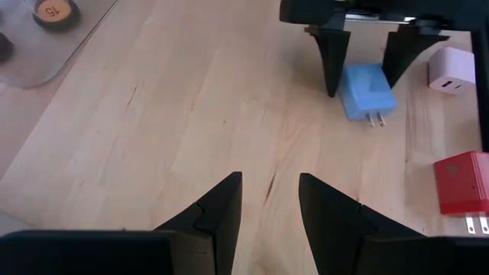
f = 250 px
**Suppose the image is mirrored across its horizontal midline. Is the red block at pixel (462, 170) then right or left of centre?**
right

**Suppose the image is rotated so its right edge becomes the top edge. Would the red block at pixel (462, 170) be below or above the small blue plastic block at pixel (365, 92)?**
above

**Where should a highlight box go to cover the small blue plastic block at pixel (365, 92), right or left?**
right

